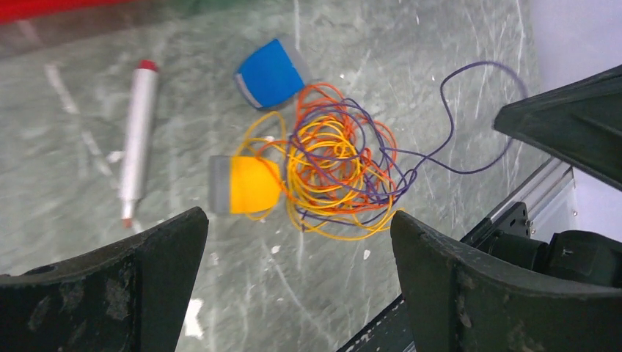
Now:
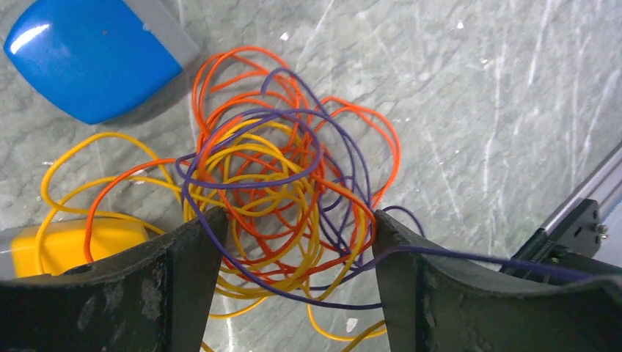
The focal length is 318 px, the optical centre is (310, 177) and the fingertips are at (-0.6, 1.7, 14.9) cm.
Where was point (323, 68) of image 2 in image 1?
[359, 95]
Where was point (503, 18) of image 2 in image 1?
[458, 76]
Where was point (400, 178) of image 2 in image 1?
[398, 164]
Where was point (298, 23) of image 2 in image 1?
[348, 69]
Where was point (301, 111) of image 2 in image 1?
[348, 115]
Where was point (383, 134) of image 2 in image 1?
[386, 138]
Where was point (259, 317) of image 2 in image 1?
[316, 235]
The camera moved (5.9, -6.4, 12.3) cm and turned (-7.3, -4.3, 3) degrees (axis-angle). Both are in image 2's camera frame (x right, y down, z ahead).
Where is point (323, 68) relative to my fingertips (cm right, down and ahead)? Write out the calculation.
In image 1: (359, 95)
Lens distortion: small
With the camera's turn undone = (359, 95) rotated by (7.3, 4.3, -3) degrees = (381, 45)
Shift in x = 381 - 323 = 58 px
Pixels from centre = 381 - 310 = 71 px
Depth = (focal length · move right - pixels from centre · move ahead) / shift = (318 · 5.9 - 71 · 12.3) / 58 = (1876.2 - 873.3) / 58 = 1002.9 / 58 = 17.3 cm
Right of the camera = (x - centre x) · depth / focal length = (323 - 310) · 17.3 / 318 = 0.7 cm
Down from the camera = (y - centre y) · depth / focal length = (68 - 177) · 17.3 / 318 = -5.9 cm
Offset = (right, down, depth) - fingertips = (0.7, -5.9, 17.3) - (-0.6, 1.7, 14.9) = (1.3, -7.6, 2.4) cm
Is that point where the fingertips would close? no
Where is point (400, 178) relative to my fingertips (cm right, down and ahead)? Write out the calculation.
In image 1: (398, 164)
Lens distortion: small
With the camera's turn undone = (398, 164) rotated by (7.3, 4.3, -3) degrees = (424, 117)
Shift in y = 117 - 178 = -61 px
Pixels from centre = 117 - 177 = -60 px
Depth = (focal length · move down - pixels from centre · move ahead) / shift = (318 · (-6.4) - (-60) · 12.3) / (-61) = (-2035.2 - (-738)) / (-61) = -1297.2 / (-61) = 21.3 cm
Right of the camera = (x - centre x) · depth / focal length = (400 - 310) · 21.3 / 318 = 6.0 cm
Down from the camera = (y - centre y) · depth / focal length = (178 - 177) · 21.3 / 318 = 0.1 cm
Offset = (right, down, depth) - fingertips = (6.0, 0.1, 21.3) - (-0.6, 1.7, 14.9) = (6.6, -1.6, 6.4) cm
Is that point where the fingertips would close? no
